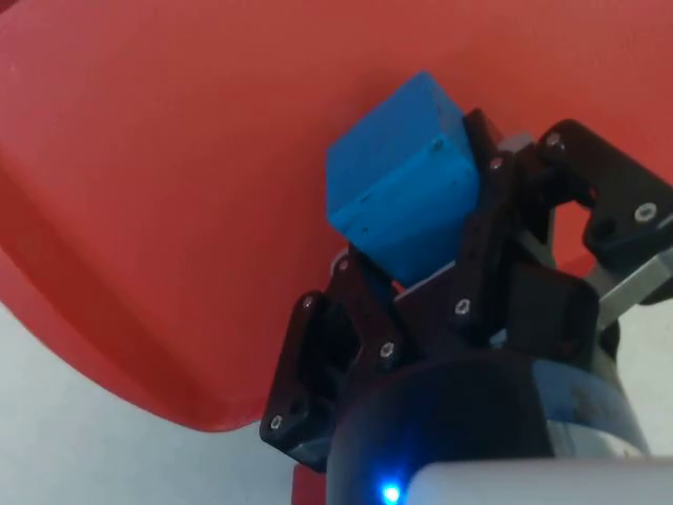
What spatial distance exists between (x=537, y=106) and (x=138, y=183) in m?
0.191

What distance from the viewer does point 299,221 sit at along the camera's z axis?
323 millimetres

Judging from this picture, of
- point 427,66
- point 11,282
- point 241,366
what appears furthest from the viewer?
point 241,366

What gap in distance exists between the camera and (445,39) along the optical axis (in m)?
0.273

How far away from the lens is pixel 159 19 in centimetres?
27.1

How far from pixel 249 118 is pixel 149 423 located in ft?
0.705

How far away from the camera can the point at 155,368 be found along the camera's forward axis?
1.182 ft

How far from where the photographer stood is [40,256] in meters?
0.318

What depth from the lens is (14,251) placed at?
309 millimetres

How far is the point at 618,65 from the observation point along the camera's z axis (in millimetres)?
278

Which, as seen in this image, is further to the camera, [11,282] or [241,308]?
[241,308]

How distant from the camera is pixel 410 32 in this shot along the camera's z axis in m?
0.272

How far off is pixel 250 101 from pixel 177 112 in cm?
3.4

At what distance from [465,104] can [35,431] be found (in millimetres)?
329

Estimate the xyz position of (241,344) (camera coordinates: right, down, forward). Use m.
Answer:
(-0.056, 0.046, 0.367)

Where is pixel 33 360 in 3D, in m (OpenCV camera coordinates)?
(-0.178, 0.056, 0.377)

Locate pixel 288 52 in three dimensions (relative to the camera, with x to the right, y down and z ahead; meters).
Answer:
(-0.022, -0.091, 0.277)

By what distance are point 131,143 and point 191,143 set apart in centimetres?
2.8

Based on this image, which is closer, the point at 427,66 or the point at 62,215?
the point at 427,66

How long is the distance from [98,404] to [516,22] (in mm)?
317

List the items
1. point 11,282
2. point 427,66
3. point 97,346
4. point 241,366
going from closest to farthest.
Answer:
point 427,66, point 11,282, point 97,346, point 241,366

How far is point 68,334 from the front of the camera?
0.329 metres
